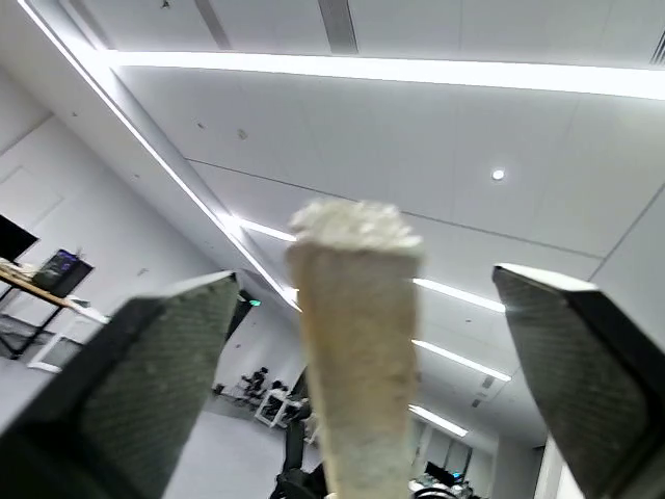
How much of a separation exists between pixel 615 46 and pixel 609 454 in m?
1.764

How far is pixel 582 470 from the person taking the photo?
0.196 feet

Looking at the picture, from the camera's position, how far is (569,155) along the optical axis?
5.220ft

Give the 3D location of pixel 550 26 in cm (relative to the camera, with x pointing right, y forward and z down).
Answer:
(82.6, 124.3, -96.2)

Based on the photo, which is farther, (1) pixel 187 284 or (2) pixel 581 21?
(2) pixel 581 21

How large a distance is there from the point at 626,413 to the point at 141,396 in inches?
3.28

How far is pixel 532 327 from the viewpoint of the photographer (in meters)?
0.075

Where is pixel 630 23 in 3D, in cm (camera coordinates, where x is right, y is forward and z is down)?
(105.8, 111.5, -90.0)

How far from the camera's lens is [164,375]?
0.063 metres

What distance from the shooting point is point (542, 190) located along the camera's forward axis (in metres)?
1.801

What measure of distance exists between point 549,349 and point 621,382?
1.8 centimetres

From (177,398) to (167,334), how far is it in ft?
0.051

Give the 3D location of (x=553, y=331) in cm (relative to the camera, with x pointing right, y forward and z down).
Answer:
(4.4, 6.7, 1.3)

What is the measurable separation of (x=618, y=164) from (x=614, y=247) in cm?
58.4

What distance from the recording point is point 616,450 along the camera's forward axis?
51mm

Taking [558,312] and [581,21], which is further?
[581,21]

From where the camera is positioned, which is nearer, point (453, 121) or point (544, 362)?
point (544, 362)

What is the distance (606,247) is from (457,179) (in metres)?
0.966

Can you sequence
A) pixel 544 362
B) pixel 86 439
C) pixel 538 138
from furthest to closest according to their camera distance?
pixel 538 138
pixel 544 362
pixel 86 439

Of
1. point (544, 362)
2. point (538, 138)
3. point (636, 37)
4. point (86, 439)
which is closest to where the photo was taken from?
point (86, 439)

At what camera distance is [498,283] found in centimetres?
9.7

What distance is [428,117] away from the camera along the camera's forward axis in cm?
176.4

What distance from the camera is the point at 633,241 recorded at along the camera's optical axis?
177.3cm
